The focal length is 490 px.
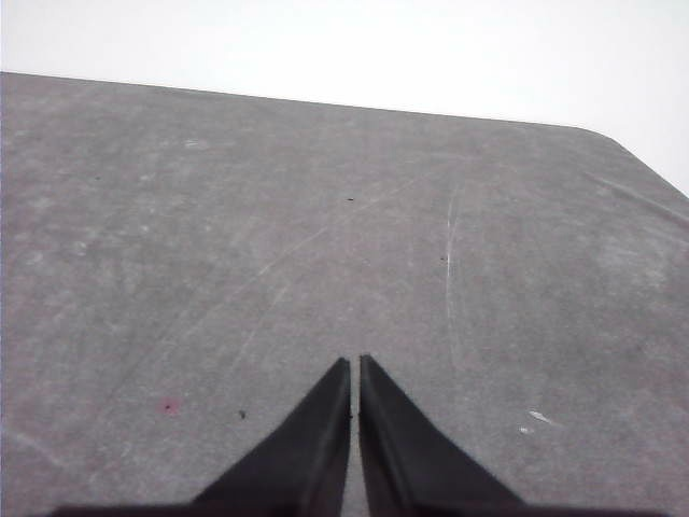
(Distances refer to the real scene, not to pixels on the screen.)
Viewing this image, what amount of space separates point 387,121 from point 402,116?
0.121 ft

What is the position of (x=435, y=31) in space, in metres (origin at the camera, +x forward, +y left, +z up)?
(0.643, -0.107, 0.296)

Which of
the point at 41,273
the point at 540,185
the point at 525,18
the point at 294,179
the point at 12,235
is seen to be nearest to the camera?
the point at 41,273

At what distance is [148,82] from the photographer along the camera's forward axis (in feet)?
2.210

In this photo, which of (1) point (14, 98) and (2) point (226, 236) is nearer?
(2) point (226, 236)

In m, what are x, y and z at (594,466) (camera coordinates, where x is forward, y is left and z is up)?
(0.239, -0.118, -0.103)

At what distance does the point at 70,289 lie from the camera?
0.306 metres

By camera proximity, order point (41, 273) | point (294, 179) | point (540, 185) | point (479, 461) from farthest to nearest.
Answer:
point (540, 185) > point (294, 179) > point (41, 273) > point (479, 461)

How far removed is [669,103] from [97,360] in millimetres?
778

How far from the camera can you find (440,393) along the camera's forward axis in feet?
0.877

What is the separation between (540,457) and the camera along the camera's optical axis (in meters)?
0.240

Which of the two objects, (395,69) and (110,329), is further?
(395,69)

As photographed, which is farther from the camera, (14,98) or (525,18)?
(525,18)

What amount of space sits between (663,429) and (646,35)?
1.921ft

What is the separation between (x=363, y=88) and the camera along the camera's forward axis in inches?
26.87

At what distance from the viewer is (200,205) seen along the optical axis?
41.2cm

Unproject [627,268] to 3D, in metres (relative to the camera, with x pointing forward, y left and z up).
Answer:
(0.398, -0.222, -0.009)

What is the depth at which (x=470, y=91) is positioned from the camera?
2.251 feet

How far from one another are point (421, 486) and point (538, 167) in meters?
0.556

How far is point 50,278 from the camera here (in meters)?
0.313

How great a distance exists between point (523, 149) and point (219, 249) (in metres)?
0.428

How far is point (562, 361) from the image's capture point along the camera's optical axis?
0.981 ft

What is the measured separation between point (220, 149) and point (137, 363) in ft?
1.004
